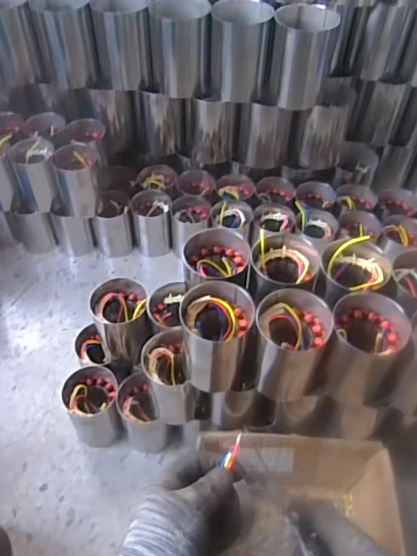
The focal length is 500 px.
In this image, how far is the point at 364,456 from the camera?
0.777 meters

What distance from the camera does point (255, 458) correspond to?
2.502 feet

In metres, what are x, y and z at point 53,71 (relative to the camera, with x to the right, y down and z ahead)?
(-0.325, -0.434, 1.042)

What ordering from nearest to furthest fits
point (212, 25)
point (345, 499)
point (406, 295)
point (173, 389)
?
1. point (406, 295)
2. point (173, 389)
3. point (345, 499)
4. point (212, 25)

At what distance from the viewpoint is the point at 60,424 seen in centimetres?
91.2

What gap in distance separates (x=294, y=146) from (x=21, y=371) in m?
0.747

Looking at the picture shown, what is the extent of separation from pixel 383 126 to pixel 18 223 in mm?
865

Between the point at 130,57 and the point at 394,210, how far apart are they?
0.664 meters

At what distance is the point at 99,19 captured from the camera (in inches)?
38.16

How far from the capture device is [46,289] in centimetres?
110.0

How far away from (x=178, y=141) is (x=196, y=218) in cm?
18.8

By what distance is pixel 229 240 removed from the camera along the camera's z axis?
70.2 cm

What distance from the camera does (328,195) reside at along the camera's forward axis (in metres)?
1.139

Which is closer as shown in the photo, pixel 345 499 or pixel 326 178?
pixel 345 499

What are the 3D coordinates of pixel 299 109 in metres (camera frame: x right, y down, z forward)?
(0.190, -0.352, 1.046)

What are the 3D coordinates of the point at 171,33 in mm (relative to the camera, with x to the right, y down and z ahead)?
(-71, -467, 952)

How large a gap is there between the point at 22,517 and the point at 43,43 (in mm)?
878

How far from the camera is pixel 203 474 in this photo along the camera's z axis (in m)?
0.445

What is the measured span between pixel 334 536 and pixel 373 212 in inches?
32.33

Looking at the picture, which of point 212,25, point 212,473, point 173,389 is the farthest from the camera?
point 212,25

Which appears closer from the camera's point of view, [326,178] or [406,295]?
[406,295]

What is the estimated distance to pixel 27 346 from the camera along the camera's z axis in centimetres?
100.3

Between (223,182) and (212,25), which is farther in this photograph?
(223,182)
